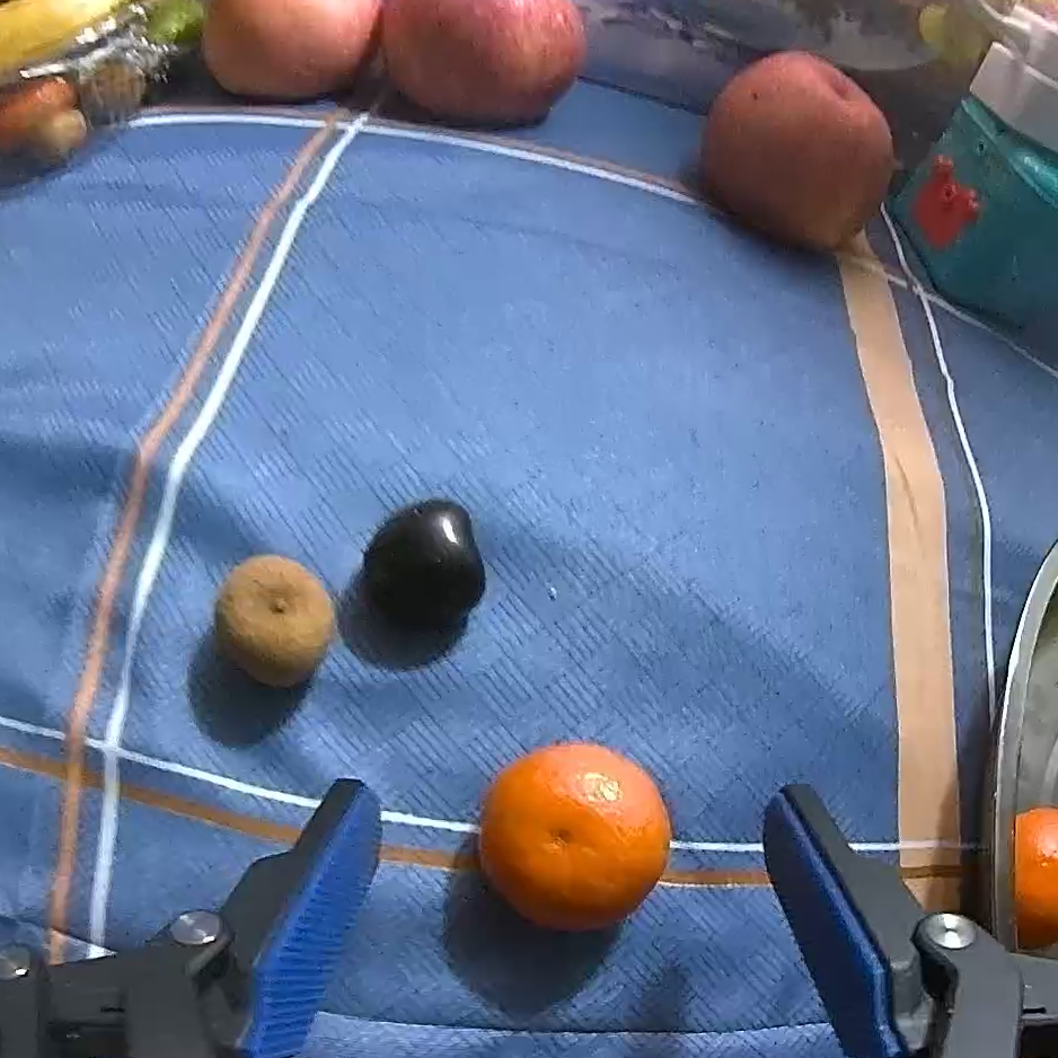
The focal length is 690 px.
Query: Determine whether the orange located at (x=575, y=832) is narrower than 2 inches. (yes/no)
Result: yes
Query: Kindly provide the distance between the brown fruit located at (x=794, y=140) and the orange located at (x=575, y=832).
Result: 9.0 inches or so.
